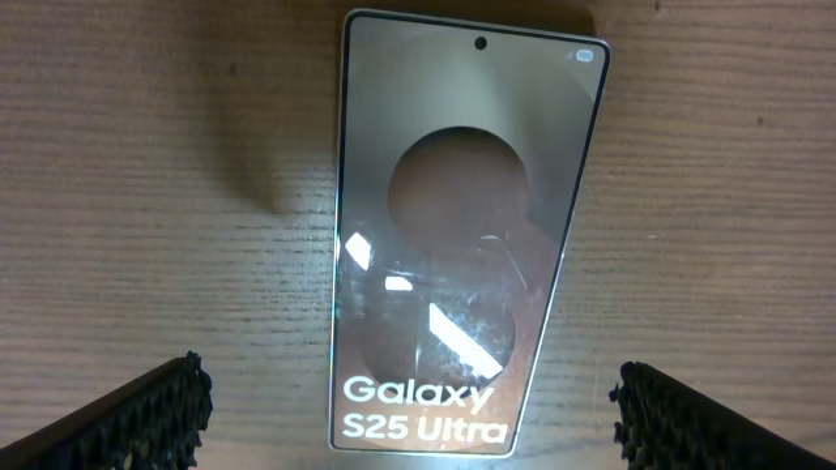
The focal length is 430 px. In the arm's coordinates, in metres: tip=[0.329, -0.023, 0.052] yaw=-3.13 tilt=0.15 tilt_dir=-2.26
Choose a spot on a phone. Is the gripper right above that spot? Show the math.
Phone: at (472, 97)
Spot straight below the gripper: (403, 277)
Gap right in the image ≈ 0.021 m
Gap up in the image ≈ 0.060 m
Image right, in the arm's axes = (cos(yaw), sin(yaw)) = (cos(-3.13), sin(-3.13)) = (-1.000, -0.012)
Image up, in the arm's axes = (-sin(yaw), cos(yaw)) = (0.012, -1.000)
Move = gap right × image right + gap up × image up = 0.021 × (-1.000, -0.012) + 0.060 × (0.012, -1.000) = (-0.020, -0.060) m
Target = tip + move = (0.329, -0.023) + (-0.020, -0.060) = (0.309, -0.083) m
Length of the move = √((-0.020)² + (-0.060)²) = 0.063 m
Lined up (within 0.02 m)? 0.063 ≥ 0.02, so no
